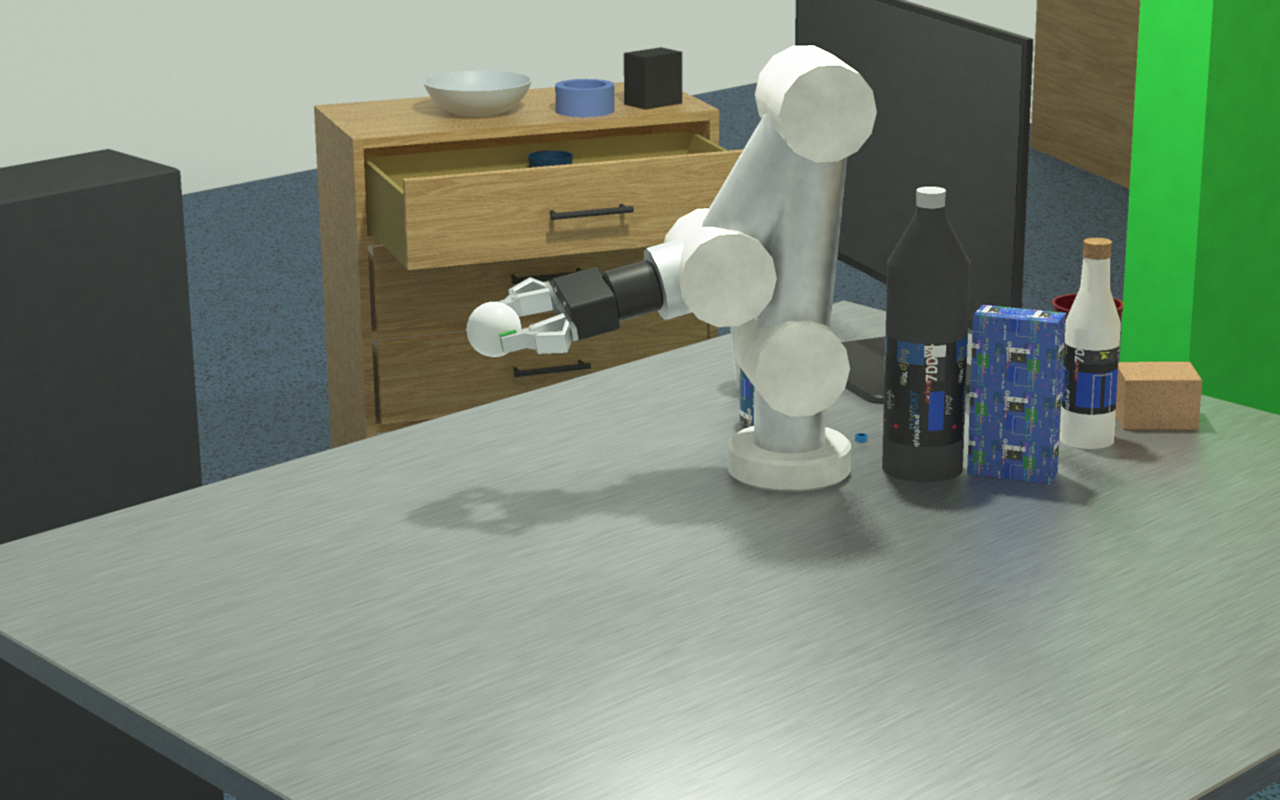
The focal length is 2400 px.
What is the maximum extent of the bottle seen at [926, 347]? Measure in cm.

32

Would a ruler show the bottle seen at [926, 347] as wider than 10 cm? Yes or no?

No

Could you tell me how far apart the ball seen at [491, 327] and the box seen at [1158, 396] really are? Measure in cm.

78

